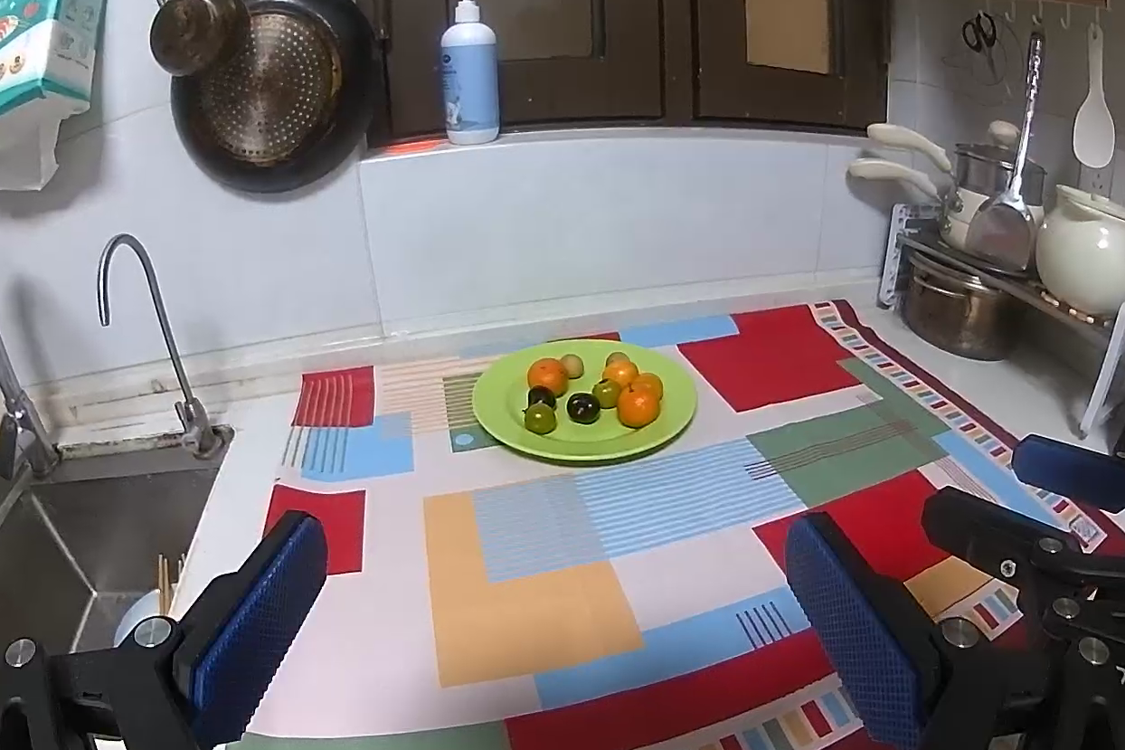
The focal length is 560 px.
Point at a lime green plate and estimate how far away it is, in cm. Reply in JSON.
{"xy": [499, 398], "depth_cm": 55.2}
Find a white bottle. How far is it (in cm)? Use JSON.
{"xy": [469, 47], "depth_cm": 50.7}
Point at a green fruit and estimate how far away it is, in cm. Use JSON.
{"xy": [540, 419], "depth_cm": 50.5}
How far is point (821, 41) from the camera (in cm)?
65.2
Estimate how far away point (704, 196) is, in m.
0.642
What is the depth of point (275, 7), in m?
0.399
